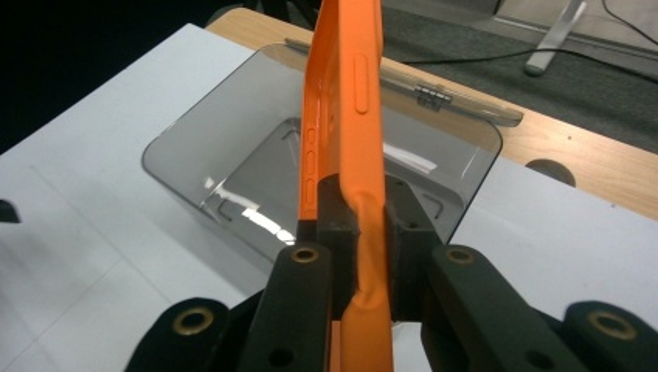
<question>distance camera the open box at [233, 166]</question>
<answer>From the lens, the open box at [233, 166] is about 369 millimetres away.</answer>
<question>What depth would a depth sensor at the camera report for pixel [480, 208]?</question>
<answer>Seen from the camera, pixel [480, 208] lies at a depth of 313 millimetres.</answer>
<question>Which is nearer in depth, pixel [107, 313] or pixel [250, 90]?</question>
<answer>For pixel [107, 313] versus pixel [250, 90], closer to the camera is pixel [107, 313].</answer>
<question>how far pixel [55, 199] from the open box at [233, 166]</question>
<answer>Going straight from pixel [55, 199] to the open box at [233, 166] covers 202 millimetres.</answer>
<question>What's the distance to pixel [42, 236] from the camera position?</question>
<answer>The photo places pixel [42, 236] at a depth of 345 millimetres.</answer>
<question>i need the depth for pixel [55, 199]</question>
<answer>Pixel [55, 199] sits 370 millimetres from the camera.</answer>
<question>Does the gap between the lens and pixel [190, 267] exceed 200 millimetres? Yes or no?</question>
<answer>yes</answer>
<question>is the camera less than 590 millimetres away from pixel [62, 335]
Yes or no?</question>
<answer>yes</answer>
